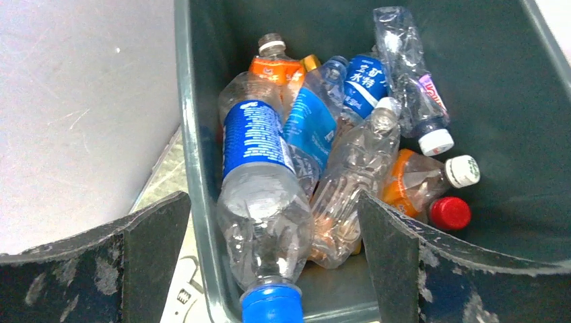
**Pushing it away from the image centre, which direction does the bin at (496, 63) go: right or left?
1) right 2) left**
1

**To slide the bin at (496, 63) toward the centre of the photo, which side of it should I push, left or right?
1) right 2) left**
1

